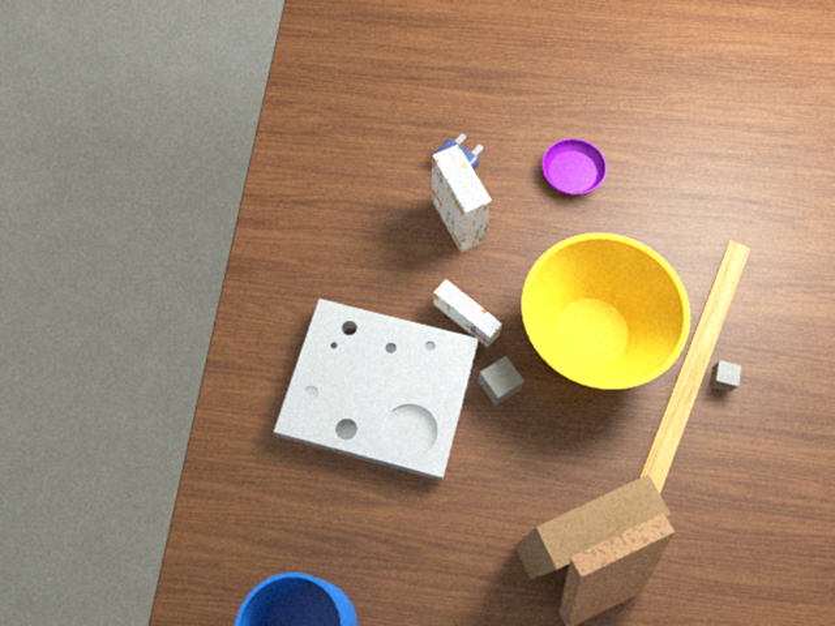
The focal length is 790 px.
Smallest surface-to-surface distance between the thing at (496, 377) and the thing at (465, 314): 0.022 m
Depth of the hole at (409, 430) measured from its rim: 0.007 m
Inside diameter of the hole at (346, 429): 0.020 m
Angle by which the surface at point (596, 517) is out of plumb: 90 deg
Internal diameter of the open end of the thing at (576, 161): 0.063 m
